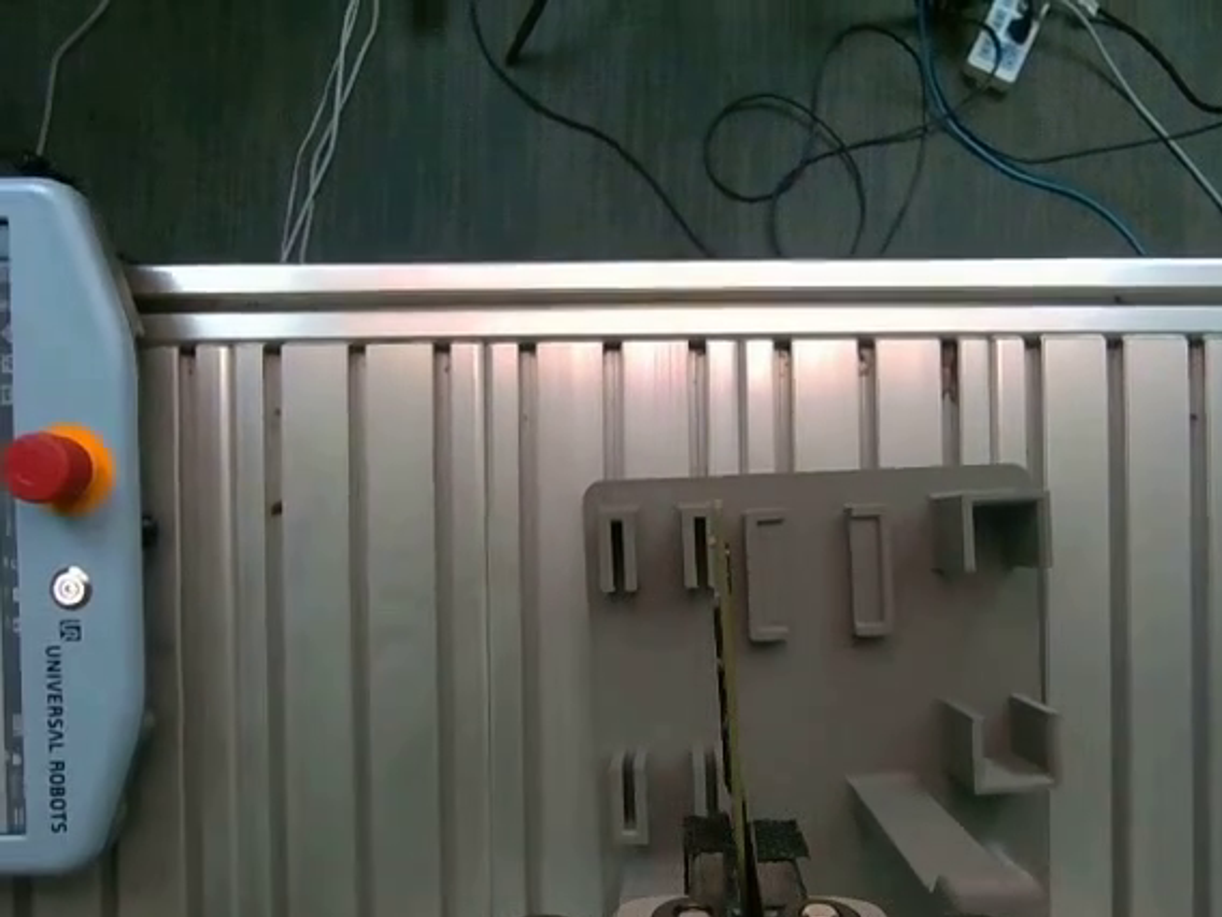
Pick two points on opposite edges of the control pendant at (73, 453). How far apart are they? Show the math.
Real size ≈ 29.0 cm
Endpoints: (73, 188), (73, 870)
Size in the image = 870 − 188 = 682 px
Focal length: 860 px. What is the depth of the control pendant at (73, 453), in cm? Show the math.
Distance = focal length × real size / size in the image = 860 × 29.0 / 682 = 36.6 cm
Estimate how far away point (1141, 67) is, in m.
1.267
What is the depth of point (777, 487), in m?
0.392
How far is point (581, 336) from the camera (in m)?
0.402
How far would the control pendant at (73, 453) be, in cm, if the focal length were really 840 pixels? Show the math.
Distance = focal length × real size / size in the image = 840 × 29.0 / 682 = 35.7 cm
